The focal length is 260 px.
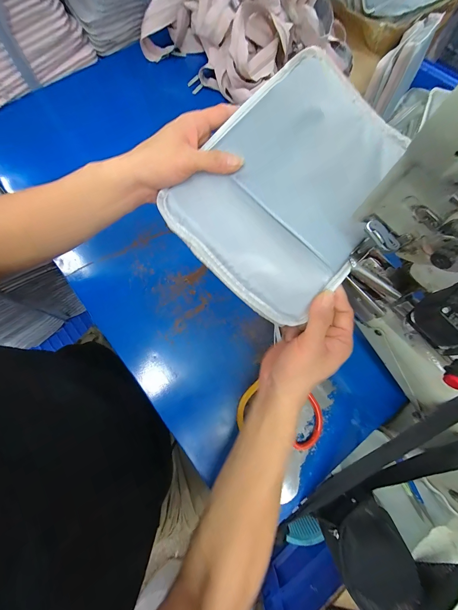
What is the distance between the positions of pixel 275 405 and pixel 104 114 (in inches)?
28.93

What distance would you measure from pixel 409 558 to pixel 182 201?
55.6 cm

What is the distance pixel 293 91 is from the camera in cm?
31.0

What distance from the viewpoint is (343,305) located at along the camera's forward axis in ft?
0.983

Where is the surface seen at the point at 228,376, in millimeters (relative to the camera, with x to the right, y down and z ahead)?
(-1, 115, 414)

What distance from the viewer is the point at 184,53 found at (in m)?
0.581

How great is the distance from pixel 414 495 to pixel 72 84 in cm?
99.9

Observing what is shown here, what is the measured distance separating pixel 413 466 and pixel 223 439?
0.244 metres

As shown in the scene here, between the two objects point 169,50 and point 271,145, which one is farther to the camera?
point 169,50

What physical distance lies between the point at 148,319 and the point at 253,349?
18.3 cm

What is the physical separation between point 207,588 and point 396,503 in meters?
0.333

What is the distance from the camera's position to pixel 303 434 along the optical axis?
39.0cm

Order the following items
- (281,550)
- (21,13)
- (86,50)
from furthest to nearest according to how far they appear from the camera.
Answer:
(281,550) → (86,50) → (21,13)

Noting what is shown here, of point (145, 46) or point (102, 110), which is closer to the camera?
point (145, 46)

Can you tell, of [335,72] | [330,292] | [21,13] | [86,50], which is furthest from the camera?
[86,50]

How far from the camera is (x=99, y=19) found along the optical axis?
518 mm

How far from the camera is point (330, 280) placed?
29.7cm

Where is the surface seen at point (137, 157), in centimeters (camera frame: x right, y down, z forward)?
(-9.7, -15.6, 27.4)

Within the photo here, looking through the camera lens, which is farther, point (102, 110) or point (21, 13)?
point (102, 110)

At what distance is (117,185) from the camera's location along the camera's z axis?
0.285 metres

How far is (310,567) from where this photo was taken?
76.1cm

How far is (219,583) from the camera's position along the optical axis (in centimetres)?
24.3

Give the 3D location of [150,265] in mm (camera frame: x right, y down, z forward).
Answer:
(-137, -70, 454)
